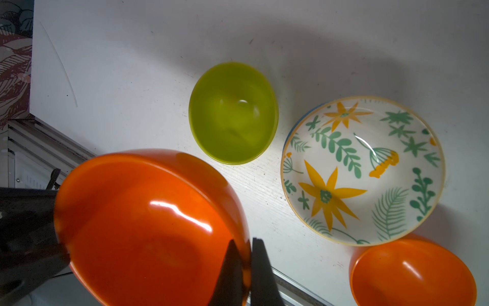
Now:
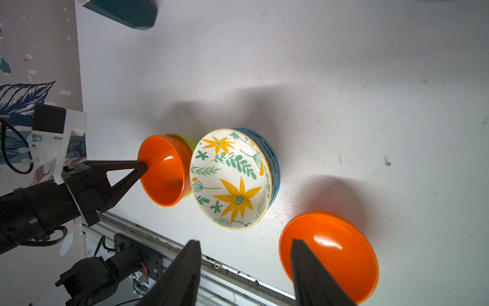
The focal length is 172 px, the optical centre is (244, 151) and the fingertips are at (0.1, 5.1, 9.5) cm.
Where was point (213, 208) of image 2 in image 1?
[300, 202]
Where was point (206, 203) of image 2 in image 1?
[294, 193]
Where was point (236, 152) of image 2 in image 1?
[346, 134]
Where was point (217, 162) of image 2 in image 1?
[313, 137]
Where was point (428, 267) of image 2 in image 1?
out of view
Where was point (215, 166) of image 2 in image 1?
[307, 143]
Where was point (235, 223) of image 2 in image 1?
[335, 232]
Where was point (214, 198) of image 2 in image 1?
[299, 186]
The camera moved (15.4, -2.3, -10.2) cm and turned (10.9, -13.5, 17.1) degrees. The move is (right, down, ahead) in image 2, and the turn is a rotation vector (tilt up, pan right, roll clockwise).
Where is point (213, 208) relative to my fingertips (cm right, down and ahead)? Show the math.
In image 1: (300, 202)
Lens distortion: small
Without the rotation = (300, 202) rotated by (-10.9, 13.5, -17.1) degrees = (377, 219)
Parallax in x = 377 - 213 = 164 px
Pixels from centre = 377 - 244 = 133 px
Depth = (focal length * move right - pixels from centre * move ahead) / parallax = (172 * 15.4 - 133 * (-10.2)) / 164 = (2648.8 - (-1356.6)) / 164 = 4005.4 / 164 = 24.4 cm
Right of the camera ~ -4.5 cm
Down from the camera ~ 7.6 cm
Offset = (right, down, depth) - fingertips = (-4.5, 7.6, 24.4) - (0.1, 5.1, 9.5) = (-4.6, 2.5, 14.9) cm
Between the fingers? no
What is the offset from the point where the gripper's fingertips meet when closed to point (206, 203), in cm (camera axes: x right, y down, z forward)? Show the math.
In image 1: (294, 193)
Lens distortion: small
Without the rotation = (294, 193) rotated by (-10.9, 13.5, -17.1) degrees = (365, 210)
Parallax in x = 365 - 206 = 159 px
Pixels from centre = 365 - 244 = 121 px
Depth = (focal length * move right - pixels from centre * move ahead) / parallax = (172 * 15.4 - 121 * (-10.2)) / 159 = (2648.8 - (-1234.2)) / 159 = 3883 / 159 = 24.4 cm
Right of the camera ~ -5.3 cm
Down from the camera ~ 6.9 cm
Offset = (right, down, depth) - fingertips = (-5.3, 6.9, 24.4) - (0.1, 5.1, 9.5) = (-5.4, 1.8, 14.9) cm
Between the fingers? no
